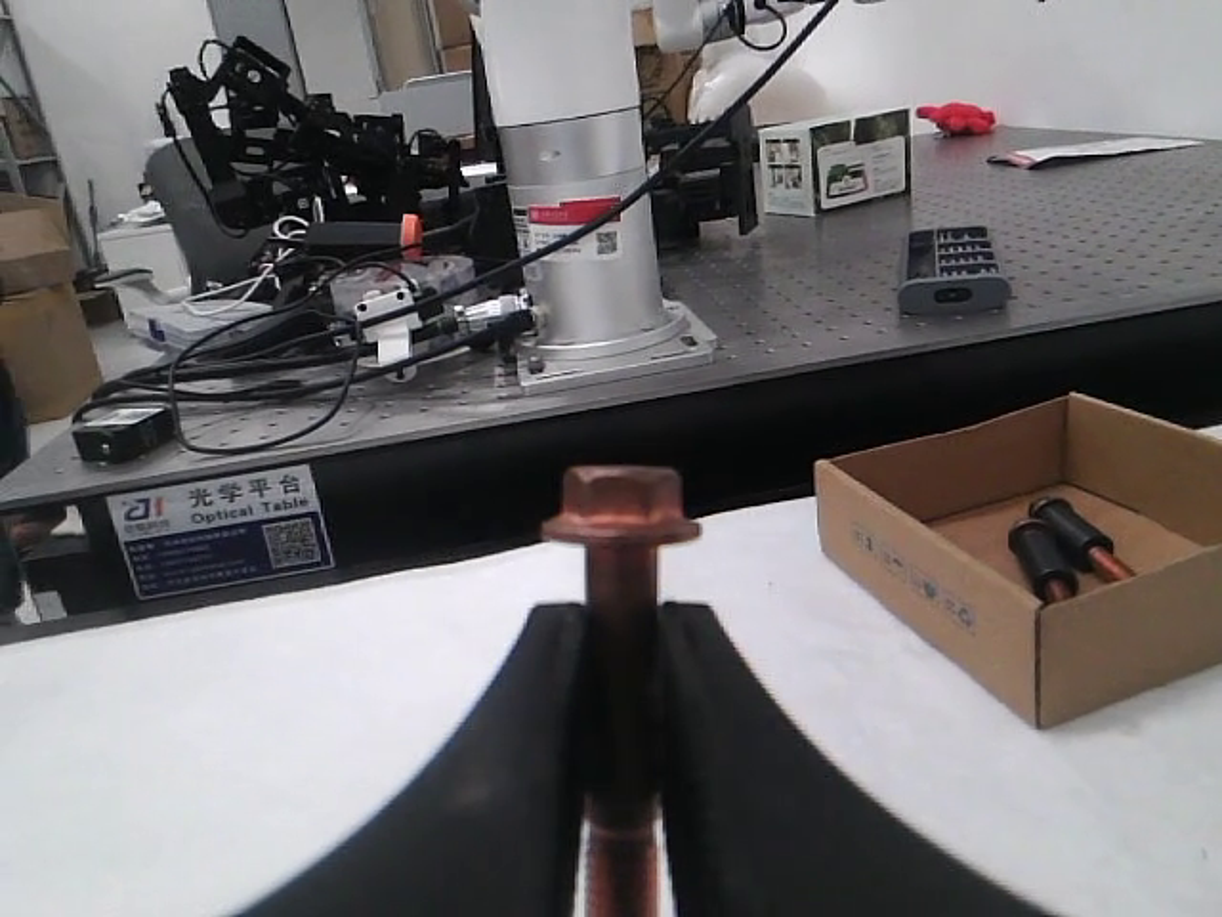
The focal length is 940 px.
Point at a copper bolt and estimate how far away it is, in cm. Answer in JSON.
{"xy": [621, 511], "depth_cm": 11.4}
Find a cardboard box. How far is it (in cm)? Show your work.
Location: (829, 163)
Opposite edges: (831, 120), (843, 207)
Apparent span = √((843 - 831)² + (207 - 120)²) = 88 px
True span ≈ 9.2 cm
Distance from the camera = focal length · true span / apparent span = 940 · 9.2 / 88 = 98.3 cm
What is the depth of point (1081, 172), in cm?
106.3
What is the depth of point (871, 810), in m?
0.073
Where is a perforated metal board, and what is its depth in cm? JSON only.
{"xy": [1110, 239], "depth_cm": 74.7}
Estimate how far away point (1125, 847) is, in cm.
27.8
